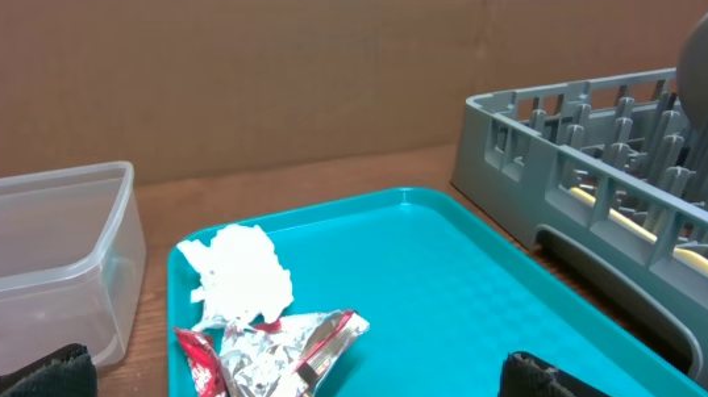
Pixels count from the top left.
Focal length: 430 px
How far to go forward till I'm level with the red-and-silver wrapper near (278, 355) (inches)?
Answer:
5.4 inches
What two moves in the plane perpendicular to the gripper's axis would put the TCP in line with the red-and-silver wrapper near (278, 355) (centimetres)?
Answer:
1.3 centimetres to the left and 13.0 centimetres down
